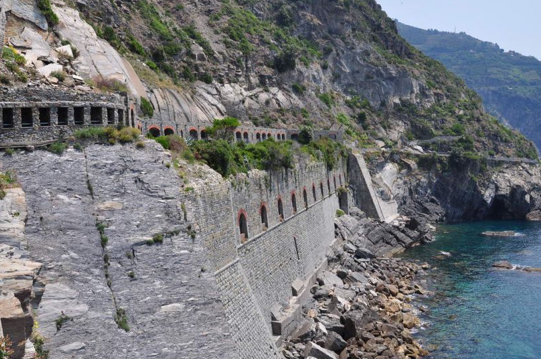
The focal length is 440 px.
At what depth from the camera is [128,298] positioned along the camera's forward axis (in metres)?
12.1

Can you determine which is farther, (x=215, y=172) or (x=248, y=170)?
(x=248, y=170)

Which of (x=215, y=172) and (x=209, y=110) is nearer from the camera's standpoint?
(x=215, y=172)

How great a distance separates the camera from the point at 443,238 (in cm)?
5147

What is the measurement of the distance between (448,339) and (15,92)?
24341 mm

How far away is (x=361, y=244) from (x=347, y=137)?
88.9ft

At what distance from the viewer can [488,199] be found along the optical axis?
64889mm

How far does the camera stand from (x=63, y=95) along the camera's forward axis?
1686cm

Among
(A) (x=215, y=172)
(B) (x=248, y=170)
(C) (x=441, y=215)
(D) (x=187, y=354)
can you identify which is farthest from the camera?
(C) (x=441, y=215)

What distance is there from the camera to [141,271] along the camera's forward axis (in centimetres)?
1291

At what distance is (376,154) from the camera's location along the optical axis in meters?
59.7

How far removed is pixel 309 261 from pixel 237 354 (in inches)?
723

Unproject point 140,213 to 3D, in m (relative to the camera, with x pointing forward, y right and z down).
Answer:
(14.38, -4.21, 1.12)

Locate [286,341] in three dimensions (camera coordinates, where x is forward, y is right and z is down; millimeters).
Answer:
(21273, 769, 7839)

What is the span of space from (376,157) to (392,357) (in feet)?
134

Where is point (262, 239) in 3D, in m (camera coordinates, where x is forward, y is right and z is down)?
(23.40, -0.41, 3.18)

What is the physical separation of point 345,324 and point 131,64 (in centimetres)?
2816

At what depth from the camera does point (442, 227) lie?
5828 centimetres

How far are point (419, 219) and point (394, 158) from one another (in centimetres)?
1178

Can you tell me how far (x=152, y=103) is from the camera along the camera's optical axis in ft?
119

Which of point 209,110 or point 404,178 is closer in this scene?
point 209,110

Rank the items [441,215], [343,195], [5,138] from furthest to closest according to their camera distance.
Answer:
[441,215], [343,195], [5,138]

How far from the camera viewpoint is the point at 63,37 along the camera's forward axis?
27863 millimetres
